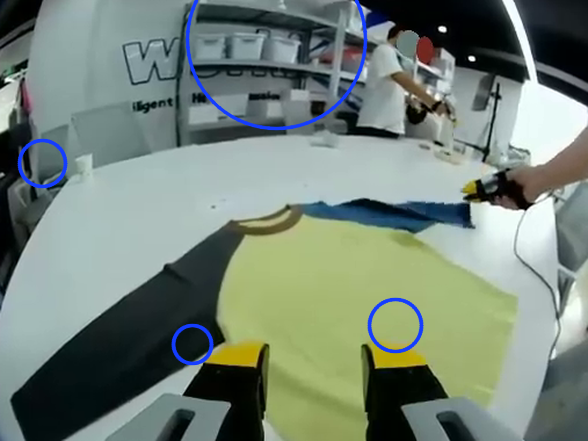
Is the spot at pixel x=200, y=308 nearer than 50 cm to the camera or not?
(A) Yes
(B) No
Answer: A
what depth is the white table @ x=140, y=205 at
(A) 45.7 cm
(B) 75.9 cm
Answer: A
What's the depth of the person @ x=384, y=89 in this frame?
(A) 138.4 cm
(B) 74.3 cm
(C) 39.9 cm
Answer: A
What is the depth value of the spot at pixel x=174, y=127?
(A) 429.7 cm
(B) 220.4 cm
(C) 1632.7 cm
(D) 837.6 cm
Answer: B
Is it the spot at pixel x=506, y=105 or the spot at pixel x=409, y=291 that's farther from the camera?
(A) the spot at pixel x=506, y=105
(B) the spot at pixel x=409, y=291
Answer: A
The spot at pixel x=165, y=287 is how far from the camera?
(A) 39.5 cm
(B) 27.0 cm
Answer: B
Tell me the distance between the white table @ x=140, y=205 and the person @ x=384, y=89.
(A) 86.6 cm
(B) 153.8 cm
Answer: B
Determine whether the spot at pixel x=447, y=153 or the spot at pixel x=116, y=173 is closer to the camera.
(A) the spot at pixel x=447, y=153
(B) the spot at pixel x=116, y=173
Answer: B
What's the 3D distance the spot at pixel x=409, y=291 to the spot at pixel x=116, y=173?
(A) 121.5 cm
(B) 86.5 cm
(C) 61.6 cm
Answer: B
